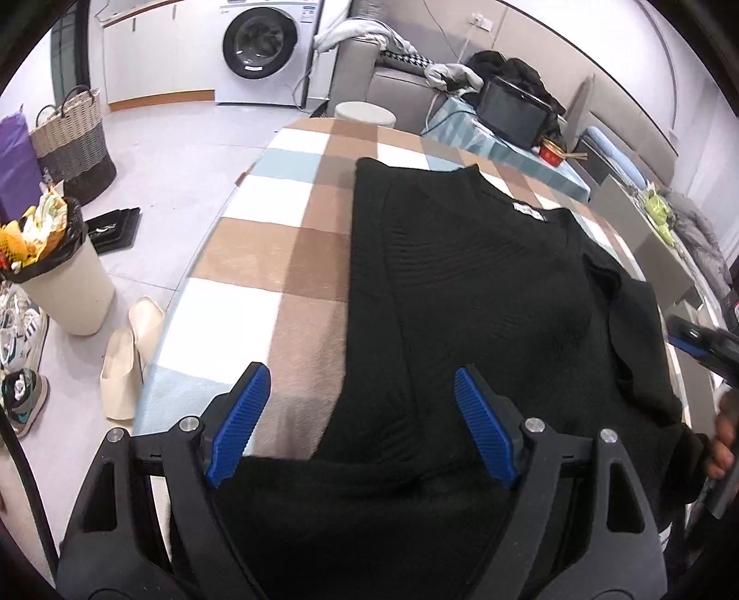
Question: depth of the point at (509, 369)
Measure in centimeters.
Answer: 17.0 cm.

Question: Distance of the point at (212, 151) from the lens (centimeters)?
Answer: 107.6 cm.

Question: I'd like the distance from the camera to the point at (423, 387). Measure in centimeters.
Answer: 15.0 cm.

Question: Need depth of the point at (560, 124) from the camera. Measure in centimeters.
Answer: 126.2 cm.

Question: Next: the point at (433, 390) or the point at (248, 482), which is closer to the camera?
Answer: The point at (248, 482).

Question: how far apart the point at (433, 390) and the point at (560, 124)
Measure in centimeters.
Answer: 203.4 cm.

Question: Work out how far the point at (184, 289) is from the camera's viewpoint. Measure in centimeters.
Answer: 16.5 cm.

